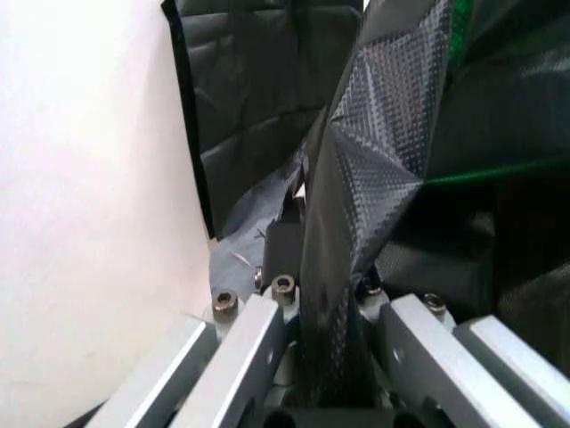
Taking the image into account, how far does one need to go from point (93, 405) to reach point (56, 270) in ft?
0.58

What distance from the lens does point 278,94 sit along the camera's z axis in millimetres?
461

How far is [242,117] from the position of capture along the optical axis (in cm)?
43.2

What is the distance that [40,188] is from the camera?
13.28 inches

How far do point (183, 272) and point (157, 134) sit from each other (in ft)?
0.56

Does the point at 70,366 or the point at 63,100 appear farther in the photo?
the point at 70,366

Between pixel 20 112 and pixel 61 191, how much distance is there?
74 millimetres

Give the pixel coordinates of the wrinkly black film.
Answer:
(356, 205)

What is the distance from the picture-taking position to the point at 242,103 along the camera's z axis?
42.6 centimetres

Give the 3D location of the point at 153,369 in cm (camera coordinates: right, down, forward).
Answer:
(-3.1, 2.8, 6.9)

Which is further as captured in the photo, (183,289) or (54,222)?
(183,289)

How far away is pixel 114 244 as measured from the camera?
1.308ft

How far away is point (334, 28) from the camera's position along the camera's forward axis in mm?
456

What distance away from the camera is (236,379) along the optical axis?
0.212ft

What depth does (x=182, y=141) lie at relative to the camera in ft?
1.37

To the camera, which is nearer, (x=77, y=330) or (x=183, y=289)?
(x=77, y=330)

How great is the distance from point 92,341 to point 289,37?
44.6cm

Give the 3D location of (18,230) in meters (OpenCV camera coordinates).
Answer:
(-0.310, 0.013, 0.335)
